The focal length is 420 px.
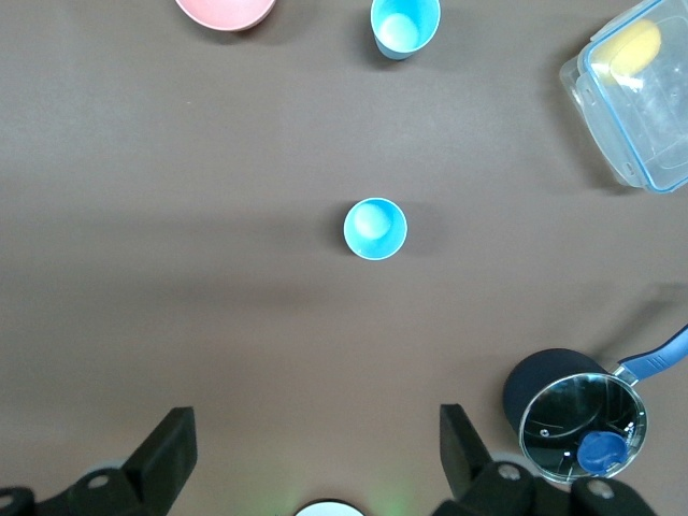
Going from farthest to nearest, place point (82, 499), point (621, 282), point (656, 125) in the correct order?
point (621, 282) → point (656, 125) → point (82, 499)

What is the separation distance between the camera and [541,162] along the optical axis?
0.56m

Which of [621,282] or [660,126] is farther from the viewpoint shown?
[621,282]

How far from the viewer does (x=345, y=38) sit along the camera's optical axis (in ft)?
1.74

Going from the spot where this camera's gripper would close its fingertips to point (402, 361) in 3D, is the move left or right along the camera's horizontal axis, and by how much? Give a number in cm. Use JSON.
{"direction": "right", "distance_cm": 9.6}

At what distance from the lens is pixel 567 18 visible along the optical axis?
0.52 m

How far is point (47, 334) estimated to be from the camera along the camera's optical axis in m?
0.64

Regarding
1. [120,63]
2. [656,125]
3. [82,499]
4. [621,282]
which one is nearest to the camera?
[82,499]

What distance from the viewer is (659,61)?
1.553 feet

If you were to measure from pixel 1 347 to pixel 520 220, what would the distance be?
80.8 cm

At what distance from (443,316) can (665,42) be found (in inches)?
16.67

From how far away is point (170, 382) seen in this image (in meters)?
0.65

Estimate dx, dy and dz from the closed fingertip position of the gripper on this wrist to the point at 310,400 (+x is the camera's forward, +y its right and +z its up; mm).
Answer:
(488, -47, -161)

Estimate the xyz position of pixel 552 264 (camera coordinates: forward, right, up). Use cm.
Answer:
(59.3, 29.4, -0.8)

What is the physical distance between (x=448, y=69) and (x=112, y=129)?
459 mm

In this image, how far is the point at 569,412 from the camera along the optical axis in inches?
23.41

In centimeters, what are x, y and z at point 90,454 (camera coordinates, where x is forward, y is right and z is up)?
(68.4, -42.5, -32.3)

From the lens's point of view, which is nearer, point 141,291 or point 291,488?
point 141,291

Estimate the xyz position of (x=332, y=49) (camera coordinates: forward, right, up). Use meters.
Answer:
(0.535, -0.018, 0.271)

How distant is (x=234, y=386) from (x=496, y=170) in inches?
19.80

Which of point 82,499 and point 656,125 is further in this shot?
point 656,125

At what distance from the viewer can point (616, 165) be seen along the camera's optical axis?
0.52 meters

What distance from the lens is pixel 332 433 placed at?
26.17 inches

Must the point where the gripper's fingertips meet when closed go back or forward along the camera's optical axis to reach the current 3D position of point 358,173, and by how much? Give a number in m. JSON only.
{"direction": "forward", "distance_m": 0.408}

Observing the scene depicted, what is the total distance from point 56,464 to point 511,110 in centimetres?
89.8

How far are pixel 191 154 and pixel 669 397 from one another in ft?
2.61

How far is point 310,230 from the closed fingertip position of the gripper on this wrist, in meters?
0.44
